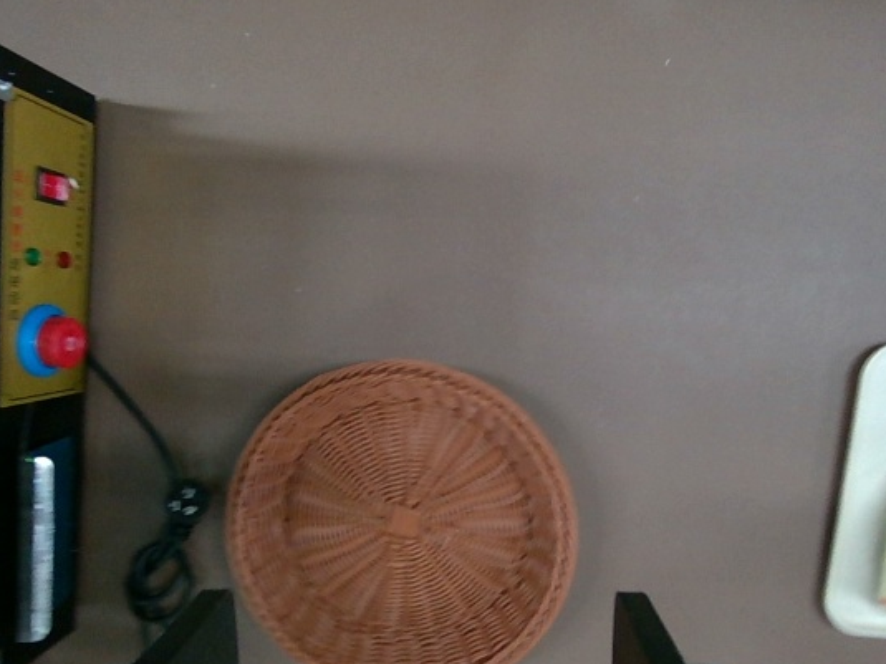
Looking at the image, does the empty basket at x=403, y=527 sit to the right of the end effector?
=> no
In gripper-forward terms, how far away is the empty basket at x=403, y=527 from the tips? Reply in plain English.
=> Around 0.393 m forward.
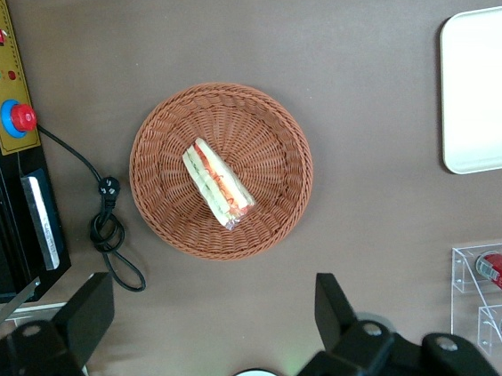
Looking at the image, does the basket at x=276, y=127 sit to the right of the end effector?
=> yes
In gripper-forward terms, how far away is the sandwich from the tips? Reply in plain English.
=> Around 0.353 m forward.
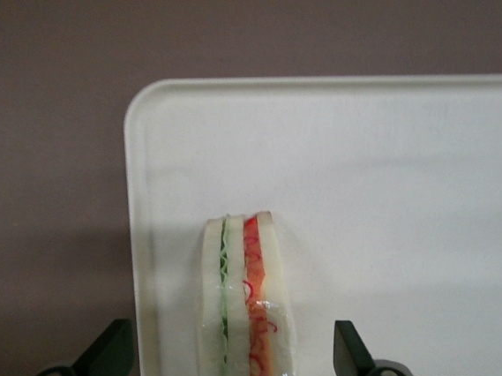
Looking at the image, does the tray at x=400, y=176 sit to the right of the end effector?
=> yes
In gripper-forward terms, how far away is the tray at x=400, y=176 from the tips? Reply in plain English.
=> Around 0.105 m forward.
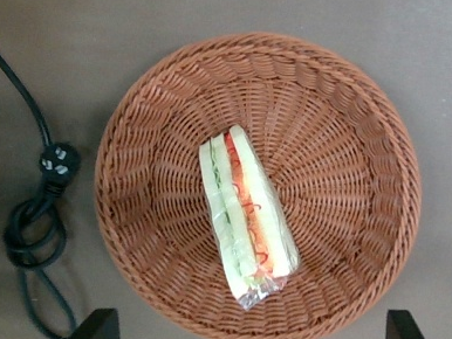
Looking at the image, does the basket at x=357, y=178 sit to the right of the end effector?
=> yes
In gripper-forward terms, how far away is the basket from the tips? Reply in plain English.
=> Around 0.280 m forward.
